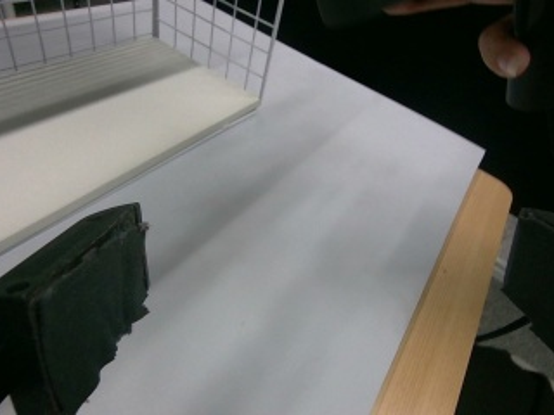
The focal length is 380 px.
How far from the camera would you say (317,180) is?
1.148 ft

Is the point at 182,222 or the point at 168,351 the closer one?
the point at 168,351

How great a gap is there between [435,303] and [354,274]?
0.080m

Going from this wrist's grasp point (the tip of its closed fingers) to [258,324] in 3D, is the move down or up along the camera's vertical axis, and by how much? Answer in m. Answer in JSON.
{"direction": "down", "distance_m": 0.067}

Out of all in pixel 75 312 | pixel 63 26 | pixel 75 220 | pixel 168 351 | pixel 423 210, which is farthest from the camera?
pixel 63 26

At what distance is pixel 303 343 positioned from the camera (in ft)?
0.779

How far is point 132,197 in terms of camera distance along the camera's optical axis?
0.284 metres

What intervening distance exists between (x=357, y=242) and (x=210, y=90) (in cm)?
21.6

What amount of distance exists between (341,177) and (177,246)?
17.4 cm

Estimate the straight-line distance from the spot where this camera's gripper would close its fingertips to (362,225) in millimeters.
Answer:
218

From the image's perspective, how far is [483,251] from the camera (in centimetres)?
36.1

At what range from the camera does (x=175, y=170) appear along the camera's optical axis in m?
0.315

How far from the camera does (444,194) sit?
381 millimetres

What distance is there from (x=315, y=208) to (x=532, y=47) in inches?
7.52

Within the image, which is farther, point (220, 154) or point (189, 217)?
point (220, 154)

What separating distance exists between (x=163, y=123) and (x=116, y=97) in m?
0.052

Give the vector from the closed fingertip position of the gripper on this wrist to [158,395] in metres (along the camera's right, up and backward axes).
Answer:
(-0.076, -0.091, -0.086)

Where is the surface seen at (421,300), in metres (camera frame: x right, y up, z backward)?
(0.117, -0.075, -0.300)

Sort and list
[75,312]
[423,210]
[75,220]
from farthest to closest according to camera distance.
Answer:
[423,210] > [75,220] > [75,312]

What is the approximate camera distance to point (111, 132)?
0.310m

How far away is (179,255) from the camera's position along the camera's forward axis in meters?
0.261

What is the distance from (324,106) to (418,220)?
0.185 m

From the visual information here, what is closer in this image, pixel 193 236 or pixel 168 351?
pixel 168 351

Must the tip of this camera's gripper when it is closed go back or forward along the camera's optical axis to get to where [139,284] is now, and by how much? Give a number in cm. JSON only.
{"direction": "back", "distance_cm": 3.2}

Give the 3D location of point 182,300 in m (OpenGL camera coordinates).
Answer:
(-0.059, -0.058, -0.238)

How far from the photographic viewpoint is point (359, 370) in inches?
9.14

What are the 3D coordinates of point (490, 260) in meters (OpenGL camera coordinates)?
(0.208, -0.051, -0.357)
